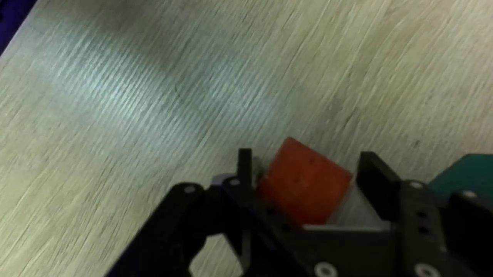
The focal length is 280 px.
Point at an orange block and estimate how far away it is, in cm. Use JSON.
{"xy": [305, 182], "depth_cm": 14.4}
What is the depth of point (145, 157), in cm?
18.9
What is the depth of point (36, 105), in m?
0.196
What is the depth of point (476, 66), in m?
0.181
